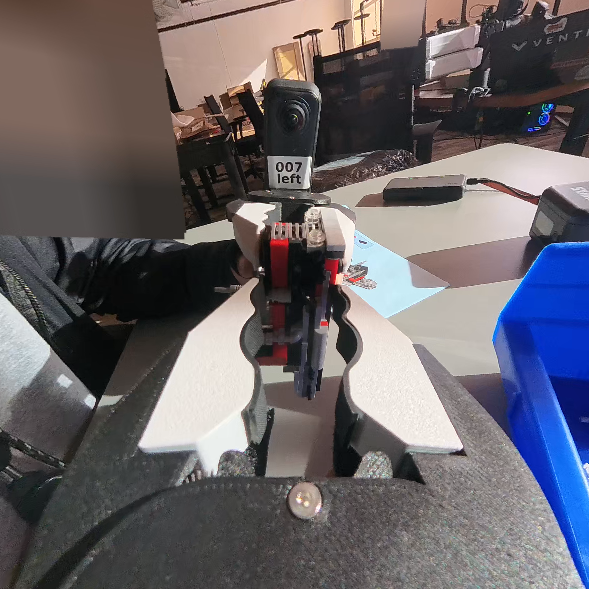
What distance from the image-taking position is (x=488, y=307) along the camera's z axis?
0.26 metres

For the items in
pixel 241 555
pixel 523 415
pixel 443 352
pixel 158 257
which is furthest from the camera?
pixel 158 257

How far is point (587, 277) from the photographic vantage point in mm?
156

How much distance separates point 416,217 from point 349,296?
381mm

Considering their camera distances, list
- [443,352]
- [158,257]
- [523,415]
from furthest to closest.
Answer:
[158,257] > [443,352] > [523,415]

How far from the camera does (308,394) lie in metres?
0.16

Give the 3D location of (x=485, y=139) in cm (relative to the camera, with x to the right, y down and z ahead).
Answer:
(217.7, -174.3, 317.6)

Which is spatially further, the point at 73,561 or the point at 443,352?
the point at 443,352

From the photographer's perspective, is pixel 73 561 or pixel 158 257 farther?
pixel 158 257

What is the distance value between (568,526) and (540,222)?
314 mm

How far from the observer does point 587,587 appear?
87mm

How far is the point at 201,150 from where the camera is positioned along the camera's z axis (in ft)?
5.60

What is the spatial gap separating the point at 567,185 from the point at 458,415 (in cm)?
36.1

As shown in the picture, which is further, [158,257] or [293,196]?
[158,257]

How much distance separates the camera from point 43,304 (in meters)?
0.29

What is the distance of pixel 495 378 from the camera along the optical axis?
0.20 m

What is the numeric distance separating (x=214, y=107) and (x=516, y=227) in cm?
398.5

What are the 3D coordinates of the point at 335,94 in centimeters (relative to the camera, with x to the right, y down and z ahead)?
(19.4, -90.3, 131.7)

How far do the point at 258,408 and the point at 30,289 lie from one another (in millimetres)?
309

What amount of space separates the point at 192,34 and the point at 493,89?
6.22 metres

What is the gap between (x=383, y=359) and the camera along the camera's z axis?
85 mm

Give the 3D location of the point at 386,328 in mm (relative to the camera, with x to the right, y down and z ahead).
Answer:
(34, 13, 99)

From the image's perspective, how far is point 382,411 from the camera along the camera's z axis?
69 millimetres
